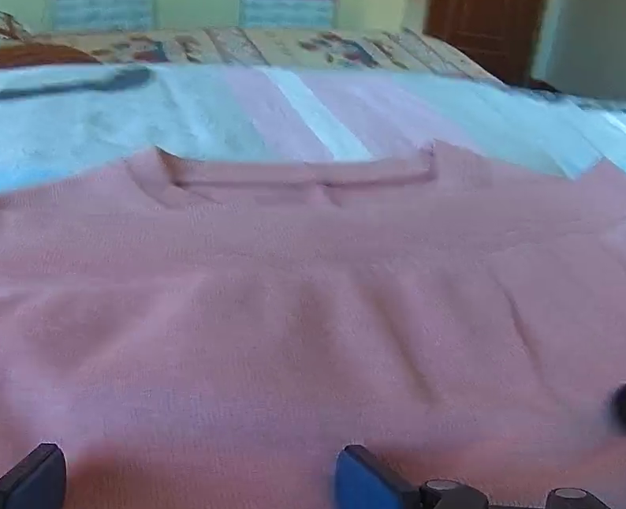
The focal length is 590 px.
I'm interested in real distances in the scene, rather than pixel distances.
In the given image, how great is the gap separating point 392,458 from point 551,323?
4.20 inches

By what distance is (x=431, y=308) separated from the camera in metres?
0.232

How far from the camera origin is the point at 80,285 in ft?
0.687

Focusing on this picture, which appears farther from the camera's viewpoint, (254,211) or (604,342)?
(254,211)

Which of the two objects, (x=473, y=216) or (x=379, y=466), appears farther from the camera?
(x=473, y=216)

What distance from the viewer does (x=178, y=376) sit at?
0.181 m

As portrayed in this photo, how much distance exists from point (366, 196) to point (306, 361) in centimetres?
13.2

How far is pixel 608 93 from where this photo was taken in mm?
2964

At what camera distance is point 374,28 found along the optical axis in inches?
97.70

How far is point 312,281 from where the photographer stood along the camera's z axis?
0.771 feet

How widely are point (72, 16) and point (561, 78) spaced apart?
2756 millimetres

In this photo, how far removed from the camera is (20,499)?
0.097 meters

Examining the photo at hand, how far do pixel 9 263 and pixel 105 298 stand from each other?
4.7 centimetres

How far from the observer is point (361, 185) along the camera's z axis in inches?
12.46

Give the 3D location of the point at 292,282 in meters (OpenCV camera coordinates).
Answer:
(-0.008, 0.011, 0.232)

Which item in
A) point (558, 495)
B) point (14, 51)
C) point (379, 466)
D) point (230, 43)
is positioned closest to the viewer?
point (558, 495)

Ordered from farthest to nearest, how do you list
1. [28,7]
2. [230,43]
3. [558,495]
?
[28,7] → [230,43] → [558,495]

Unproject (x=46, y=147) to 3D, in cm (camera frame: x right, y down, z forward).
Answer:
(-15.1, -6.5, 31.5)

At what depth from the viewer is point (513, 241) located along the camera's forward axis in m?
0.286

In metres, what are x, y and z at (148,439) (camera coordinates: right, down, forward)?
(-0.046, 0.052, 0.159)

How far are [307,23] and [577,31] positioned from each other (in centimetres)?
179.2

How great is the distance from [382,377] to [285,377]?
0.110 ft

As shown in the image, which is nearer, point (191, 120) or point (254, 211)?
point (254, 211)
